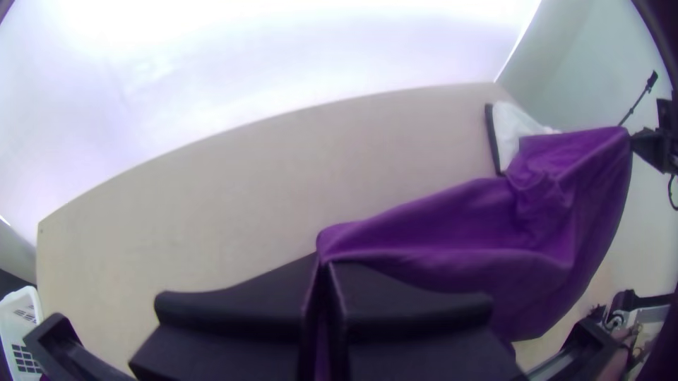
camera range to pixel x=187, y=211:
277 mm
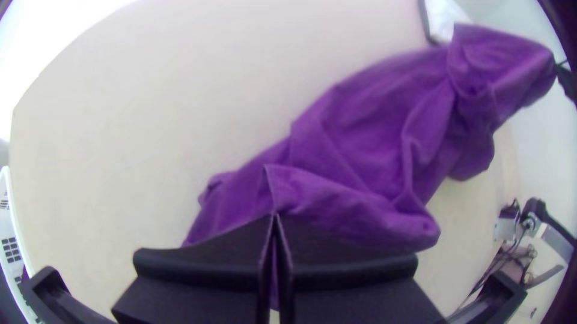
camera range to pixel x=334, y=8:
229 mm
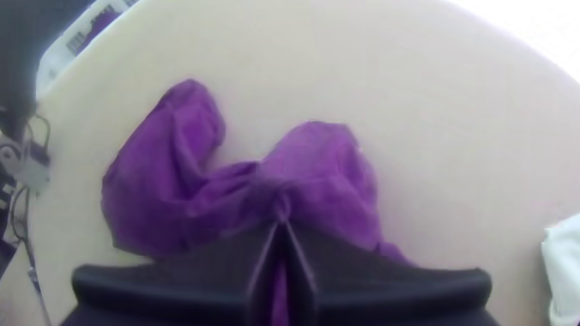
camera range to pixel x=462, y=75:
289 mm
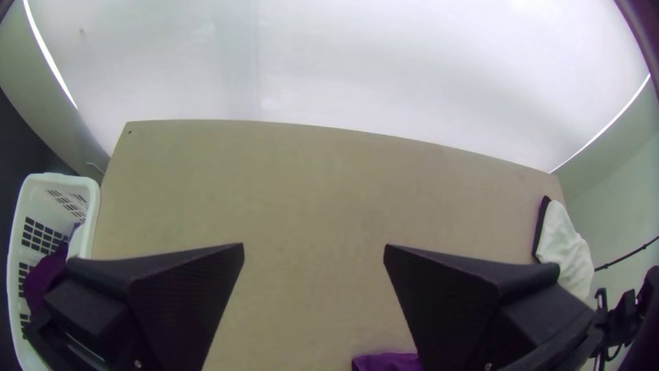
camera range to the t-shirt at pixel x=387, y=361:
236 mm
